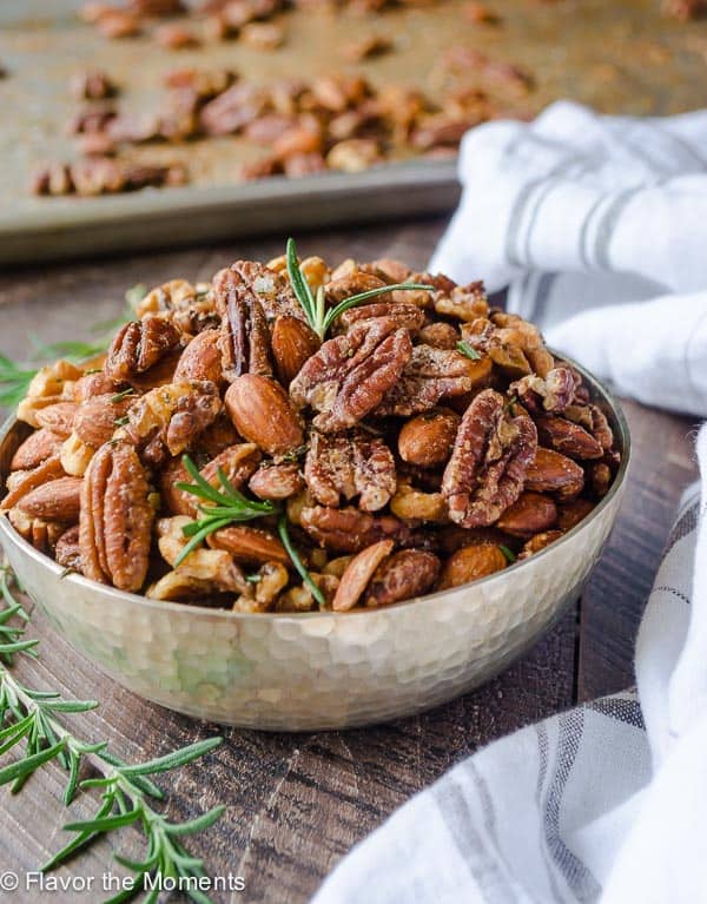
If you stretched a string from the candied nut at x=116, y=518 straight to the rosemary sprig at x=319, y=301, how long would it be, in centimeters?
7.2
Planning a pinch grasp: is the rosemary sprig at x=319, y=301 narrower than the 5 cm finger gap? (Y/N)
Y.
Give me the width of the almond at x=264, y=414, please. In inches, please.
0.5
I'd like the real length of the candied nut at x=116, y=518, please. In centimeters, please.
3.3
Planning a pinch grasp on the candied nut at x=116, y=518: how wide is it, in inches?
0.7
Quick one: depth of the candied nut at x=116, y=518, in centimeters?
35.0
